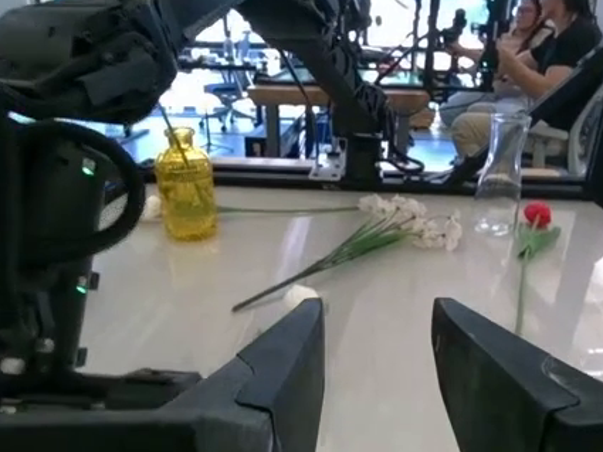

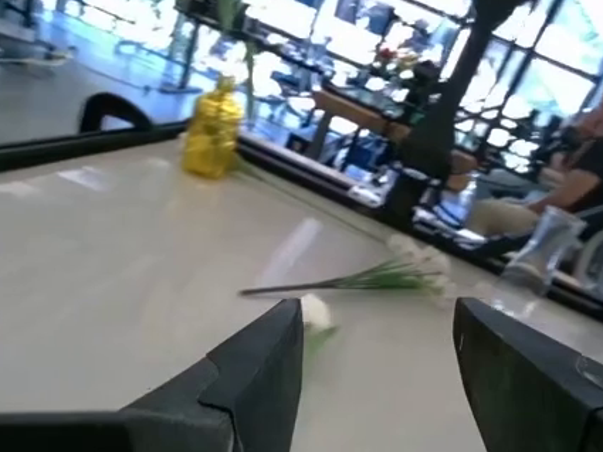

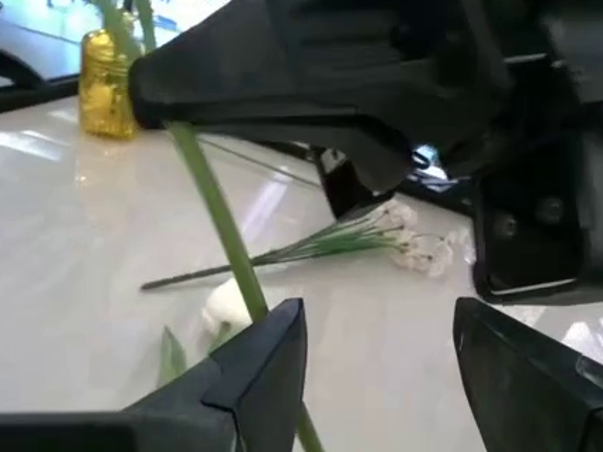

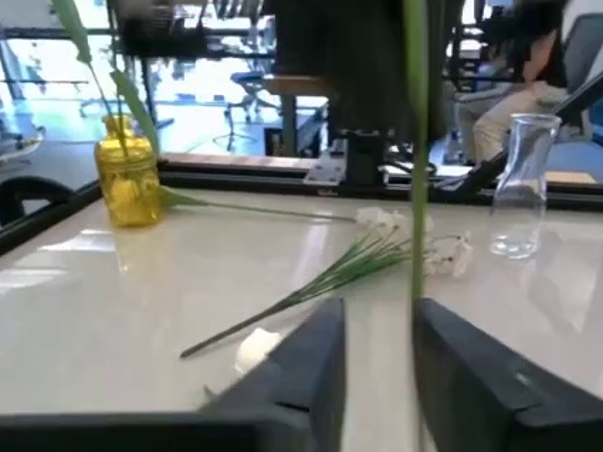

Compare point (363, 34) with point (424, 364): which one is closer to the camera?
point (424, 364)

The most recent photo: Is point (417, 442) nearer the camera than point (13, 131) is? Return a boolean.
true

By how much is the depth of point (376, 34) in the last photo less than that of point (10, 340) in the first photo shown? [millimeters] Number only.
40

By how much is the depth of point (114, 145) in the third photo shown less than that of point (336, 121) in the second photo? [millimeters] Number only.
1612

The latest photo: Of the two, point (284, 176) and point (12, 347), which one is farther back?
point (284, 176)

